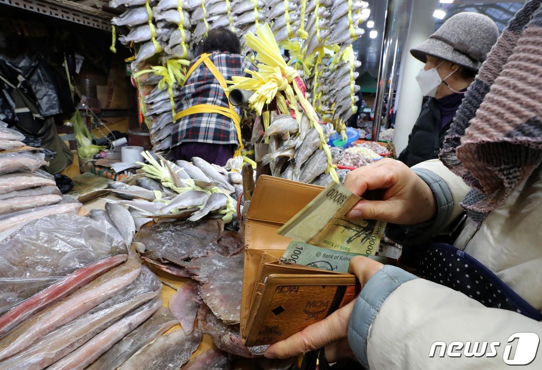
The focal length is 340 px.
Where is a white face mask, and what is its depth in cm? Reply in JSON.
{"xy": [430, 80], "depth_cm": 107.7}
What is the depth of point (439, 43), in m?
1.041
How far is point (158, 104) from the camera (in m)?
1.460
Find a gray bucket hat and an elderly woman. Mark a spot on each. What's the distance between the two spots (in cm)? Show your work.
Gray bucket hat: at (461, 40), depth ≈ 99.3 cm
Elderly woman: at (446, 79), depth ≈ 105.4 cm
Offset across the image ≈ 9.7 cm
Depth offset = 105.4 - 99.3 = 6.1 cm
Distance = √(offset across the image² + depth offset²) = √(9.7² + 6.1²) = 11.5 cm
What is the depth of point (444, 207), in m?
0.511
